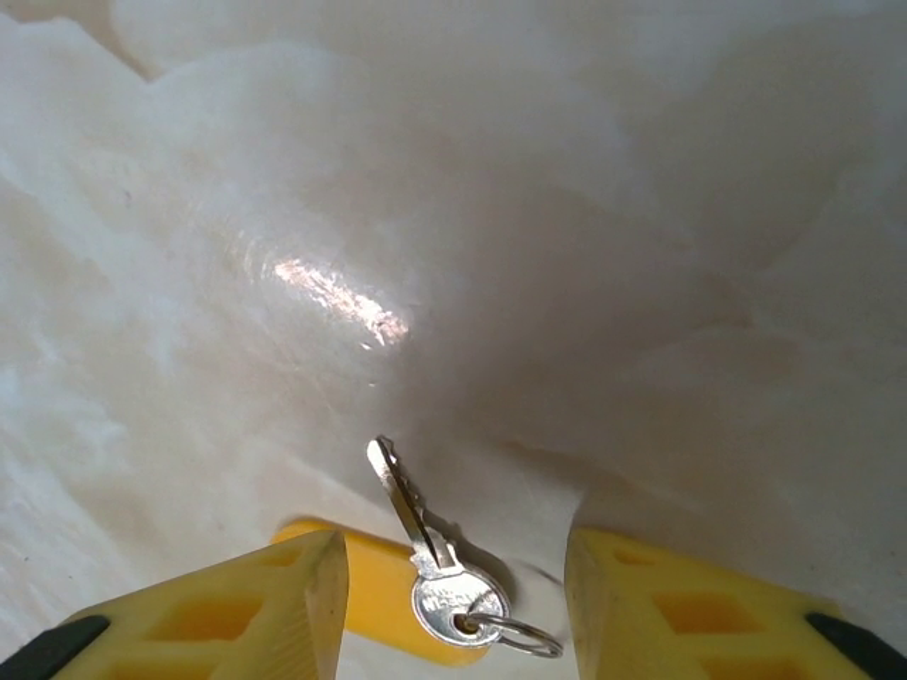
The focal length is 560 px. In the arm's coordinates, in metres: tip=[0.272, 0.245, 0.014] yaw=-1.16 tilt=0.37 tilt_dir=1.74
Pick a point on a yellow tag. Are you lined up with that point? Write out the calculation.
Yellow tag: at (372, 587)
Spot straight below the gripper: (469, 534)
Offset right in the picture ≈ -0.019 m
Offset up in the picture ≈ -0.017 m
Picture right, in the arm's axes = (cos(yaw), sin(yaw)) = (cos(-1.16), sin(-1.16)) = (0.399, -0.917)
Picture up, in the arm's axes = (-sin(yaw), cos(yaw)) = (0.917, 0.399)
Move = offset right · picture right + offset up · picture up = -0.019 · (0.399, -0.917) + (-0.017) · (0.917, 0.399) = (-0.023, 0.011) m
Goal = tip + move = (0.272, 0.245) + (-0.023, 0.011) = (0.249, 0.256) m
Length of the move = √((-0.023)² + 0.011²) = 0.025 m
Lined up (within 0.02 m)? 0.025 ≥ 0.02, so no
